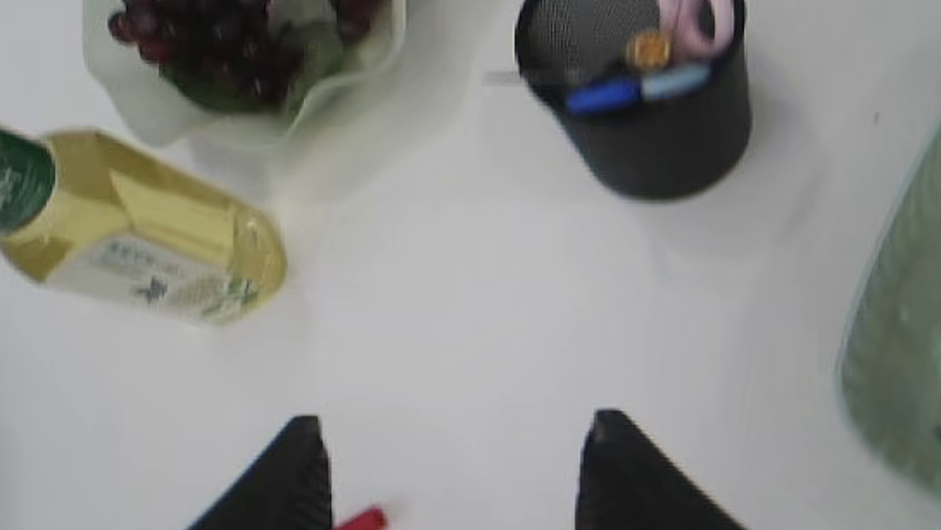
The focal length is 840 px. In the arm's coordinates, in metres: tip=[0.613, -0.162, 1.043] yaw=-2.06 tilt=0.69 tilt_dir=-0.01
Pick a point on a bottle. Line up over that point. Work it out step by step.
Bottle: pixel (83, 213)
Going straight down, the gripper lands at: (659, 416)
Error right in the picture ~ -0.203 m
Error up in the picture ~ 0.082 m
Picture right, in the arm's axes = (cos(yaw), sin(yaw)) = (cos(-2.06), sin(-2.06)) = (-0.470, -0.883)
Picture up, in the arm's axes = (-sin(yaw), cos(yaw)) = (0.883, -0.470)
Move = error right * picture right + error up * picture up = -0.203 * (-0.470, -0.883) + 0.082 * (0.883, -0.470) = (0.168, 0.141) m
Target = tip + move = (0.613, -0.162) + (0.168, 0.141) = (0.781, -0.021) m
Length of the move = sqrt(0.168**2 + 0.141**2) = 0.219 m
Already lined up (within 0.02 m)? 0.219 >= 0.02, so no
